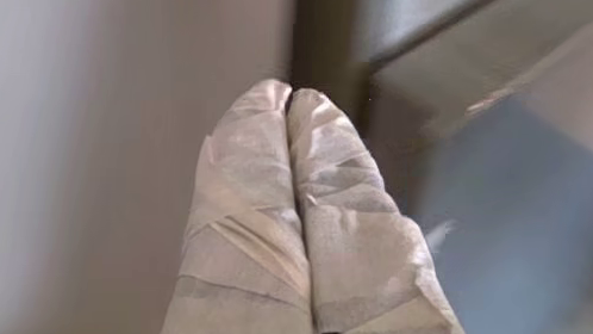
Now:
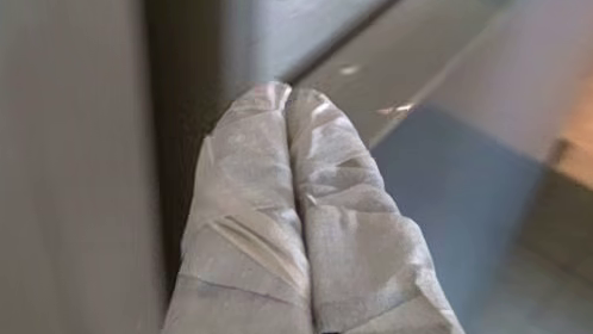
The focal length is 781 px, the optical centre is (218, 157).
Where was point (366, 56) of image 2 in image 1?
[492, 25]
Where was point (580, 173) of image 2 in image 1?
out of view
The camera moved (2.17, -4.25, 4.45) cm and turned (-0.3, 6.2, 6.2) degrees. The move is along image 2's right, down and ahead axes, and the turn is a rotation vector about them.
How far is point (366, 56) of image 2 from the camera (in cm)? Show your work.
Same point in image 1: (492, 25)
Lens distortion: small
With the camera's turn undone = (492, 25) rotated by (0.3, -6.2, -6.2) degrees = (385, 1)
Shift in y = 1 - 56 = -55 px
Pixels from centre = 1 - 157 = -156 px
Depth = (focal length * move down - pixels from centre * move ahead) / shift = (781 * (-4.25) - (-156) * 4.45) / (-55) = (-3319.25 - (-694.2)) / (-55) = -2625.05 / (-55) = 47.7 cm
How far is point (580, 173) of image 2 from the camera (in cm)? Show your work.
Same point in image 1: out of view, so can't triangulate
Depth by eye ≈ 152.7 cm
